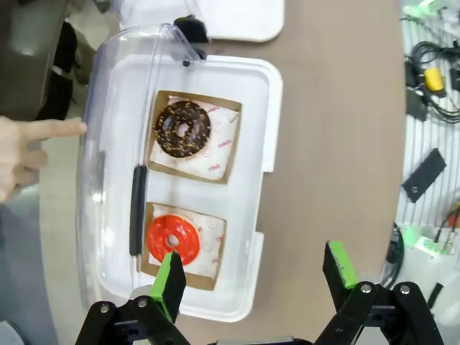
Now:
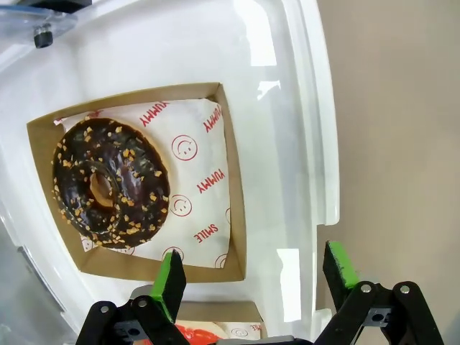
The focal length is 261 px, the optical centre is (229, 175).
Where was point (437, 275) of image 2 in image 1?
hidden
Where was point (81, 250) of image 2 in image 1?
[148, 158]
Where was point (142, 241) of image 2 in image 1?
[190, 153]
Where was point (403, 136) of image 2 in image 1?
[312, 150]
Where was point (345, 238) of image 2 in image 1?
[277, 193]
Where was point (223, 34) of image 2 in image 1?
[247, 90]
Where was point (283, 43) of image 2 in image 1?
[267, 99]
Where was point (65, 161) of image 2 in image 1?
[172, 110]
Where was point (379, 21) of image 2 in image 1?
[310, 100]
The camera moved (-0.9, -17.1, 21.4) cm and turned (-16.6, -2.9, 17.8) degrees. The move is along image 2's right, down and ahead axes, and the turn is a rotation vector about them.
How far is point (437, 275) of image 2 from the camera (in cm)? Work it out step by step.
Match in image 1: hidden, so can't triangulate
Estimated depth: about 21.3 cm
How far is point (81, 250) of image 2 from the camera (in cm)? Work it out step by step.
Match in image 1: (148, 158)
Lens distortion: too large to triangulate
Estimated depth: about 19.2 cm
